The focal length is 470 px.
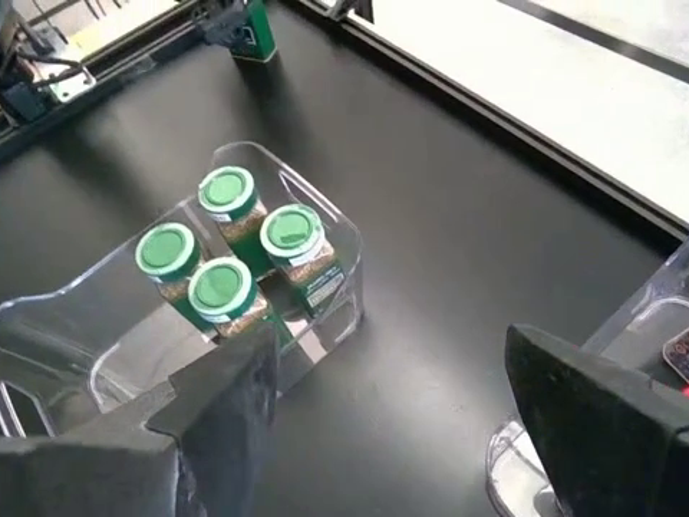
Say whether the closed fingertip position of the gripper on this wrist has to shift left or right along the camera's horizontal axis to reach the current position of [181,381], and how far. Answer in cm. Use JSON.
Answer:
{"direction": "left", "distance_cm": 3.8}

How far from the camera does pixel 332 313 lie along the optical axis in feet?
1.18

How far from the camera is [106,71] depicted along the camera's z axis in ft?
2.13

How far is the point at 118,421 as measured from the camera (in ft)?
0.21

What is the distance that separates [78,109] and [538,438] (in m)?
0.72

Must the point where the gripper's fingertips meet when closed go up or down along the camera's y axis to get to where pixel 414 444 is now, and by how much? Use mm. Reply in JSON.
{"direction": "down", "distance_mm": 124}

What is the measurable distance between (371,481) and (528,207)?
11.29 inches

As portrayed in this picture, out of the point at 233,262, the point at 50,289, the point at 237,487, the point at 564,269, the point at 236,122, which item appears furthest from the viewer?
the point at 236,122

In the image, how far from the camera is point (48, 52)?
607 mm

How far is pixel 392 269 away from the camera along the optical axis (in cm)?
43.9

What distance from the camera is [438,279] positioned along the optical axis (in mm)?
425

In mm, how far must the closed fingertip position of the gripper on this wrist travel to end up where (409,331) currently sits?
302

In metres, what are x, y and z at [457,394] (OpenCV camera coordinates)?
(0.090, 0.108, 0.369)

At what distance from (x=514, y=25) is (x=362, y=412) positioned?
6.646 feet

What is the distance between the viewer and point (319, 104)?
1.892 feet

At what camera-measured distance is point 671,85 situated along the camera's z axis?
64.02 inches

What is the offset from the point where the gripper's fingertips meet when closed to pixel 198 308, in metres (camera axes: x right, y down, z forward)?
(-0.110, 0.014, 0.206)

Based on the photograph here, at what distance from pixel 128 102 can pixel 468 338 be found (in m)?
0.55

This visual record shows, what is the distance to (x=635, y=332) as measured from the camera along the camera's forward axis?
1.188ft

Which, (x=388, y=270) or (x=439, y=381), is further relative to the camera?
(x=388, y=270)

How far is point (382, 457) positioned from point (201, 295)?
0.599 feet

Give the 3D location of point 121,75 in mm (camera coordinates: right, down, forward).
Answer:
(-310, -254, 646)

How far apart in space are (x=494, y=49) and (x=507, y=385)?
1834mm

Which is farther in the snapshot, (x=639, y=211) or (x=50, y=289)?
(x=50, y=289)

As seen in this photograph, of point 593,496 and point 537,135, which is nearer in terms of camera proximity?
point 593,496

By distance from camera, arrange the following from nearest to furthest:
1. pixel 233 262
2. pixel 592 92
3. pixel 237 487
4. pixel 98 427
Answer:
pixel 98 427 → pixel 237 487 → pixel 233 262 → pixel 592 92

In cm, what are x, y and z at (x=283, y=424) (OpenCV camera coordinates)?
(-5.0, 13.5, 38.0)
